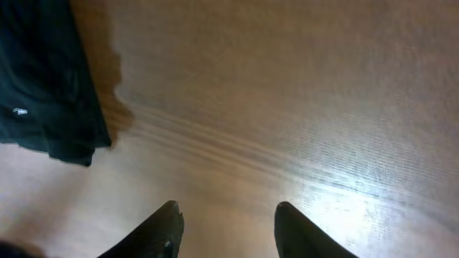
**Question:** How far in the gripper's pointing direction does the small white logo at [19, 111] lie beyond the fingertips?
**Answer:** 14.8 cm

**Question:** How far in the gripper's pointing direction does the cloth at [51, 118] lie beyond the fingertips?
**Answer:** 13.5 cm

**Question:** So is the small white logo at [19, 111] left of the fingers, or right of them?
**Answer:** left

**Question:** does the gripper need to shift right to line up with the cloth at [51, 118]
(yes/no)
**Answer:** no

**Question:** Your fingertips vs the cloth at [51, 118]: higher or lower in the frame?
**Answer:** lower

